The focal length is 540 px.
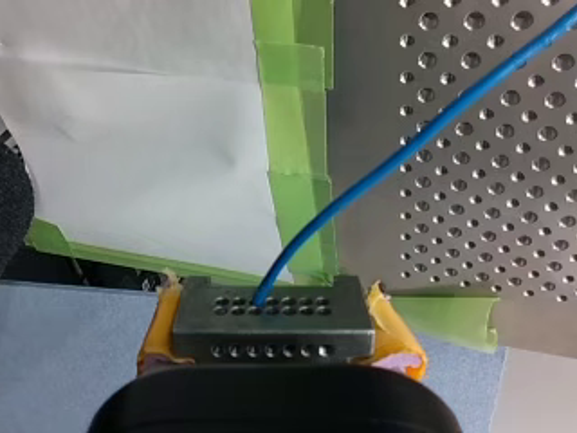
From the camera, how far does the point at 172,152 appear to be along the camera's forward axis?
15.30 inches

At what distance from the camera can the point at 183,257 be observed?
48.1 centimetres

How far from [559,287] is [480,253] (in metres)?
0.055

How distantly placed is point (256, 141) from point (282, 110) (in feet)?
0.106

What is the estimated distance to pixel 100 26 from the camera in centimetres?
33.8

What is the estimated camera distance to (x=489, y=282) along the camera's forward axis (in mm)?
377

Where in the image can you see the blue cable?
[383, 166]

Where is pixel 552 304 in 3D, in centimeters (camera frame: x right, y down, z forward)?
(17.7, 5.9, 37.4)

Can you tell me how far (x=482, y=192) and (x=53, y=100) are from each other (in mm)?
312

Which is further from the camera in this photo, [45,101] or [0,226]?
[0,226]

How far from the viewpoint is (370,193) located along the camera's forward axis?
13.91 inches

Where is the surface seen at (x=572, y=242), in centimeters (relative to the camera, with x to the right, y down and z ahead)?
(16.8, 1.6, 33.1)

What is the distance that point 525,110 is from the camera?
0.281 m

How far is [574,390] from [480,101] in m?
0.301

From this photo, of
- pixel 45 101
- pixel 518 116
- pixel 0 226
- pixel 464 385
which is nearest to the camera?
pixel 518 116

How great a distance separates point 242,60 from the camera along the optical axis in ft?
1.017

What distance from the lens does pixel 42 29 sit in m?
0.363

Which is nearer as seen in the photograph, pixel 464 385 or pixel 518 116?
pixel 518 116
